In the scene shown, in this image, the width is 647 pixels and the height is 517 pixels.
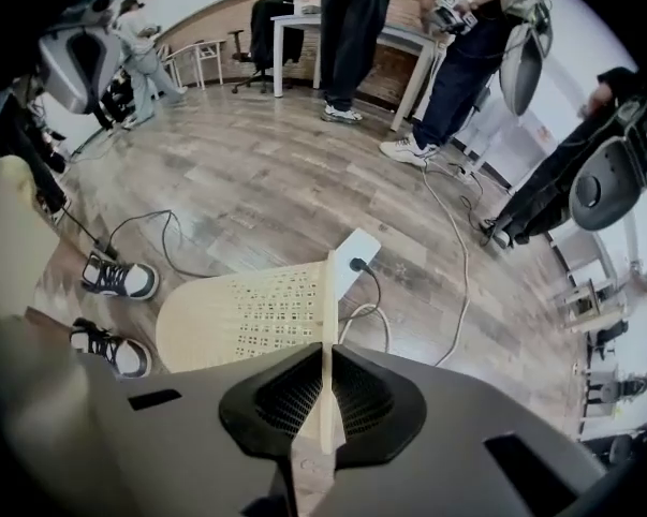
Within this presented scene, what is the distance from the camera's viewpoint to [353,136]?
830 mm

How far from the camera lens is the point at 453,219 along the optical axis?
24.62 inches

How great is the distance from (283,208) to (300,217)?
67 millimetres

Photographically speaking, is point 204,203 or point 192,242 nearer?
point 192,242

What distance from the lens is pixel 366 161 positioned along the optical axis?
709 millimetres

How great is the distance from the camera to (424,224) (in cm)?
56.8

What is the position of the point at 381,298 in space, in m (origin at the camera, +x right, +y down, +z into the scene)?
(0.155, 0.107, 0.410)

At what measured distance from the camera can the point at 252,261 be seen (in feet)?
1.351

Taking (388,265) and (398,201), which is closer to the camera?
(388,265)

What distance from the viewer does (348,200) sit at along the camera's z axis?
0.561 meters

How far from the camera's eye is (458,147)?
1.257m

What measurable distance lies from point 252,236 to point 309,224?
0.172 meters

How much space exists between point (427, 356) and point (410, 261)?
0.948ft

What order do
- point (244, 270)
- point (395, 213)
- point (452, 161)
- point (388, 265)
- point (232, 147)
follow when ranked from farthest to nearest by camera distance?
point (452, 161) → point (232, 147) → point (395, 213) → point (388, 265) → point (244, 270)

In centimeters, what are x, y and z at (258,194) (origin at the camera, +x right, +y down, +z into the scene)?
(-22.7, -22.2, 52.2)

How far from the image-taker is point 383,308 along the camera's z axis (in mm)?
399

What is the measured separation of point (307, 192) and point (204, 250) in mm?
382

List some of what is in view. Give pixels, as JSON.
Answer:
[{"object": "wastebasket", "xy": [252, 310]}, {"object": "table", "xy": [381, 30]}]
